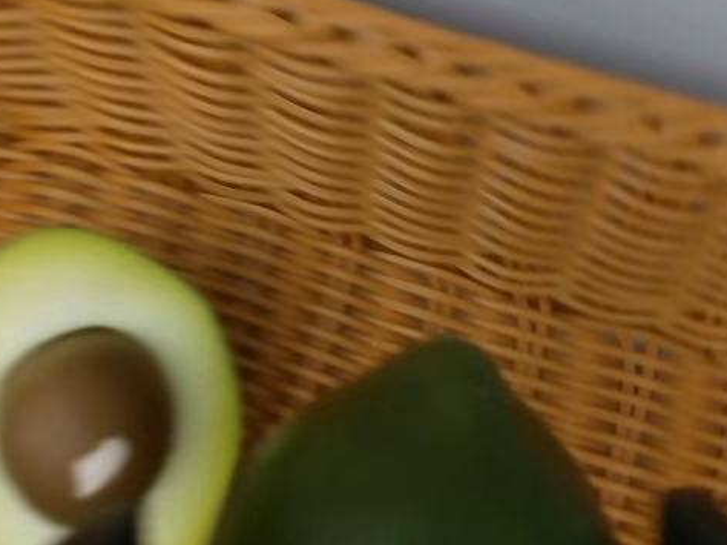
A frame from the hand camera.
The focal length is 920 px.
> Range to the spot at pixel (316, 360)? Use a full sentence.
The z-distance from the camera to the spot at pixel (316, 360) is 24.7cm.
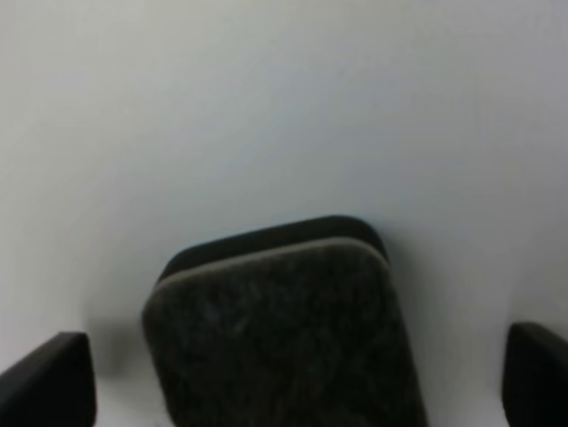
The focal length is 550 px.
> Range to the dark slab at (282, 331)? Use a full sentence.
The z-distance from the camera to the dark slab at (282, 331) is 10.0cm.
